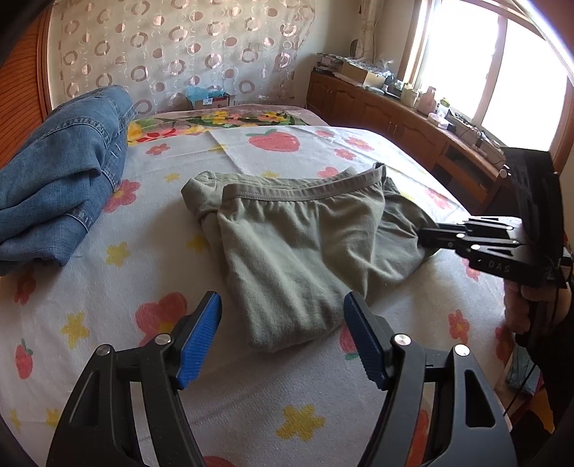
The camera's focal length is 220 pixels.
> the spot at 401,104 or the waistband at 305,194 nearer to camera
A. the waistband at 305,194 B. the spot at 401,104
A. the waistband at 305,194
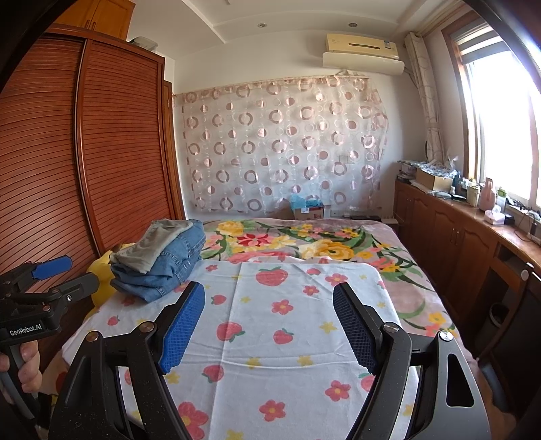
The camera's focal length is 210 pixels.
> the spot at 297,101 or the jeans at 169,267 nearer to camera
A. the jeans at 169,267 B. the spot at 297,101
A. the jeans at 169,267
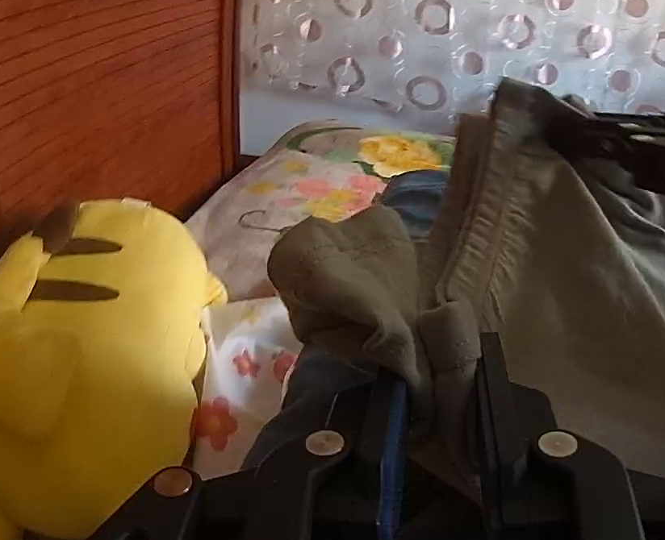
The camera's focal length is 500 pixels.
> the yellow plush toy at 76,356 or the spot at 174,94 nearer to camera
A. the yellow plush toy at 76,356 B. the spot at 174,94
A. the yellow plush toy at 76,356
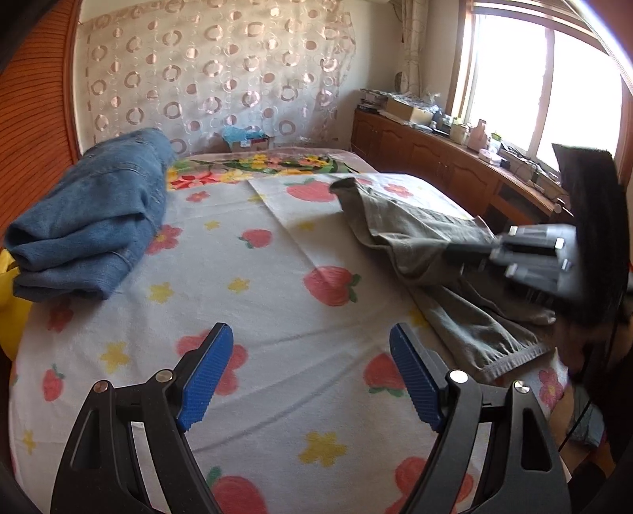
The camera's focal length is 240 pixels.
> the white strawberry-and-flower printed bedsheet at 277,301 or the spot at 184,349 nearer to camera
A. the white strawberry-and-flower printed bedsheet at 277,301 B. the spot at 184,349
B. the spot at 184,349
